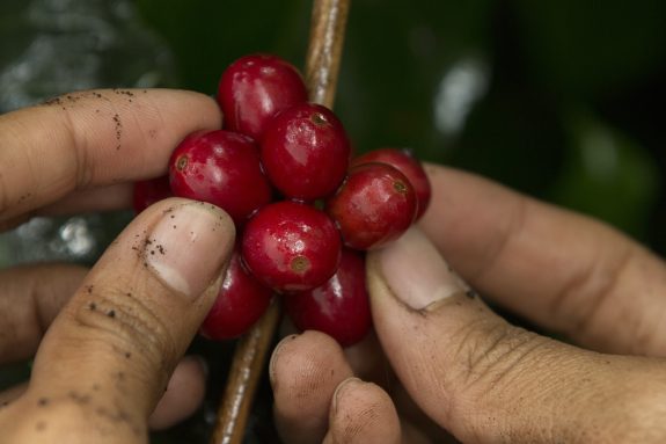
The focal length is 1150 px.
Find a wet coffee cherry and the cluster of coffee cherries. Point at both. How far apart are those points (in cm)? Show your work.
Wet coffee cherry: pixel (220, 173), depth ≈ 17.2 cm
Cluster of coffee cherries: pixel (292, 203), depth ≈ 17.4 cm
Difference in the image plane ≈ 1.1 cm
Depth difference = 17.4 - 17.2 = 0.2 cm
Total distance = √(difference in the image plane² + depth difference²) = √(1.1² + 0.2²) = 1.1 cm
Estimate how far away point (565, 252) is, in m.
0.234
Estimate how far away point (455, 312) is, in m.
0.184
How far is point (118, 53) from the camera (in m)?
0.244
